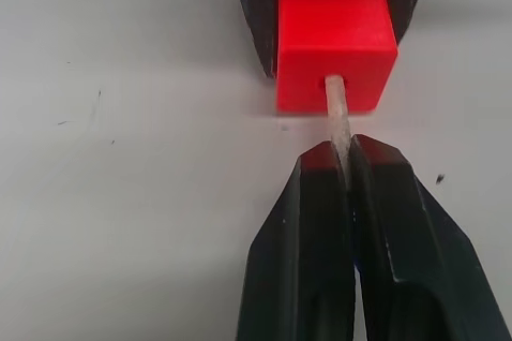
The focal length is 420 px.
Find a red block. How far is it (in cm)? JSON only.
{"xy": [335, 30], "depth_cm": 10.1}
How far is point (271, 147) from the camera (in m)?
0.115
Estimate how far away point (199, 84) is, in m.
0.124
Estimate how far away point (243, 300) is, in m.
0.060
